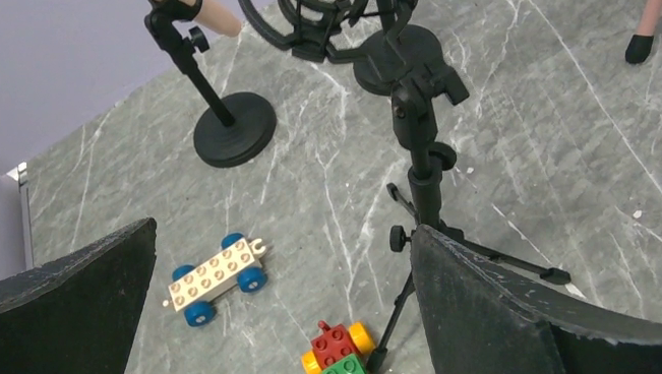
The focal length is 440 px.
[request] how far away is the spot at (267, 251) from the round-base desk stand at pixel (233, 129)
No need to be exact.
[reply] around 17 cm
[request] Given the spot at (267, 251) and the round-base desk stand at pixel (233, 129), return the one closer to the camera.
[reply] the spot at (267, 251)
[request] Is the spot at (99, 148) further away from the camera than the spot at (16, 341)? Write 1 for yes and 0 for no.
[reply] 1
